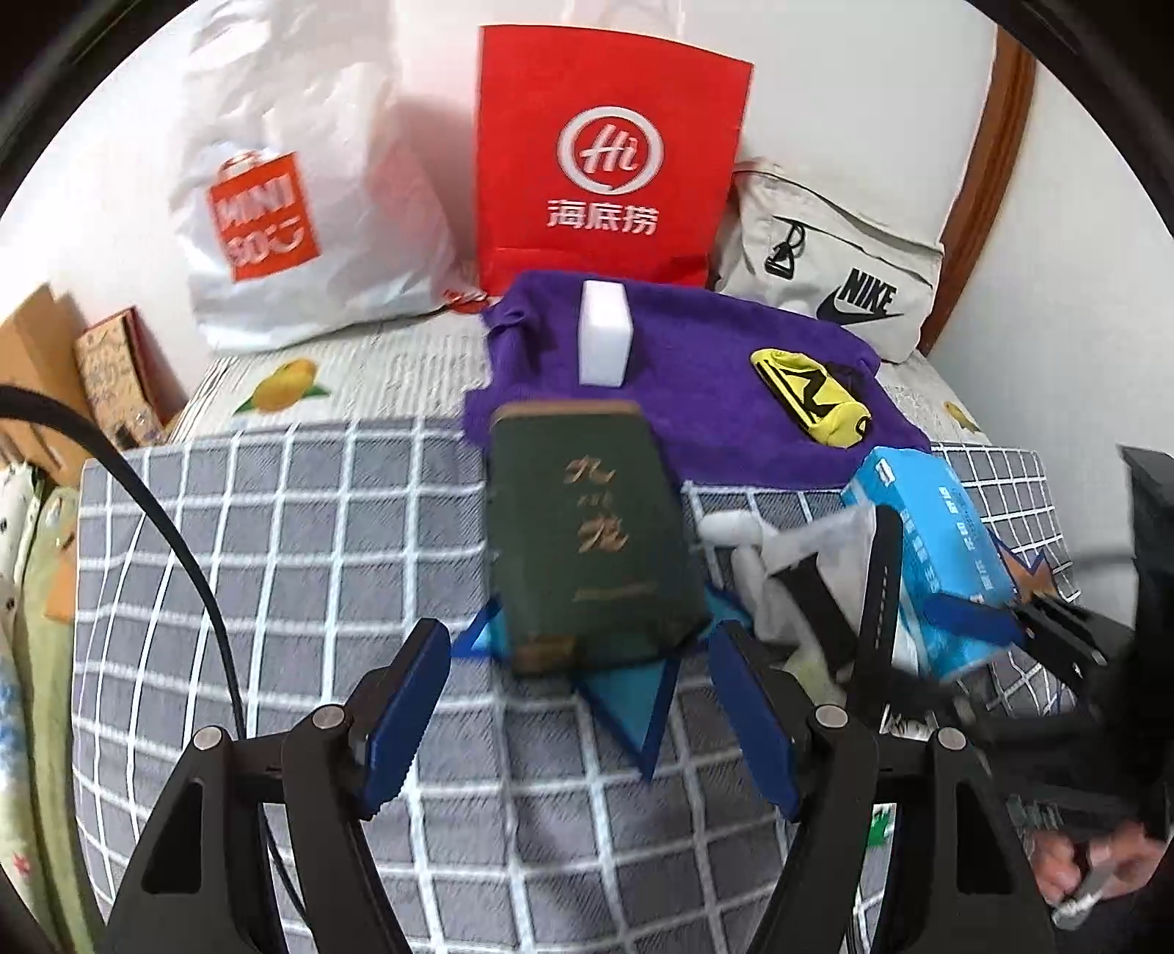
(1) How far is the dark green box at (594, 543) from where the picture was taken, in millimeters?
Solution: Maybe 173 millimeters.
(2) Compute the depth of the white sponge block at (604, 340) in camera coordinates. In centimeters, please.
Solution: Approximately 28.6 centimeters.
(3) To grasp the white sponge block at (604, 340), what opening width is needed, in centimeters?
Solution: Close to 3.7 centimeters.
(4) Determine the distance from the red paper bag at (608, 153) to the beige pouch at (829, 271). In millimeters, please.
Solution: It's about 252 millimeters.
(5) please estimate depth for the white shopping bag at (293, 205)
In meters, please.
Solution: The camera is 0.209 meters from the white shopping bag at (293, 205).
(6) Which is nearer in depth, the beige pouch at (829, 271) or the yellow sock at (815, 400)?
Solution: It's the yellow sock.
